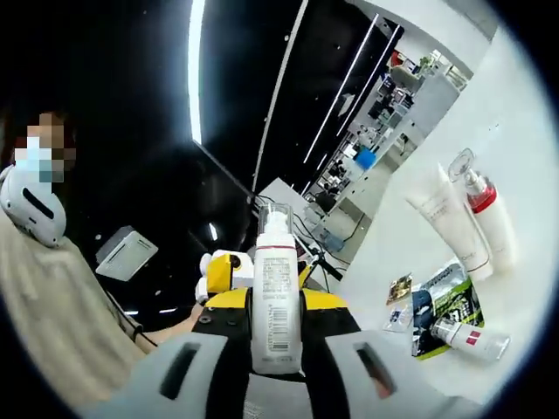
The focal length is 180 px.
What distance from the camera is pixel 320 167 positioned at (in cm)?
585.3

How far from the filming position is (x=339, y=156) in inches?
211.83

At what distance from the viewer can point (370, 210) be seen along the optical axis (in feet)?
9.309

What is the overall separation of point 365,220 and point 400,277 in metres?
3.411

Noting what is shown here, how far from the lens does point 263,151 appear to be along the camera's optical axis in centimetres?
386.5

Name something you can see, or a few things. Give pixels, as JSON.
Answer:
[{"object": "white table", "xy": [524, 131]}]

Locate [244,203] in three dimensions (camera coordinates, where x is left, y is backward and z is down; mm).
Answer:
(119, -637, -17)

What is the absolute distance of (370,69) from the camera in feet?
12.454

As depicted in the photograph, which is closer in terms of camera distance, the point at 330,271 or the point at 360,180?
the point at 330,271

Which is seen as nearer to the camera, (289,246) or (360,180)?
(289,246)

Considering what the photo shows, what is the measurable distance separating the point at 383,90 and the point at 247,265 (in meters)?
5.169

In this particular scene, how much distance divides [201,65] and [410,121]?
2320 millimetres

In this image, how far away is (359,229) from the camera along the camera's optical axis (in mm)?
3447

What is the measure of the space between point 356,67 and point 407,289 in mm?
5407

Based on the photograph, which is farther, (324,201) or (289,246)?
(324,201)

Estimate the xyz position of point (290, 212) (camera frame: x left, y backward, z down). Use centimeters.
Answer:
(-1.0, -14.5, 0.3)

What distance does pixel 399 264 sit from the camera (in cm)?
36.4

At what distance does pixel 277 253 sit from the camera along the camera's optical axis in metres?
0.116
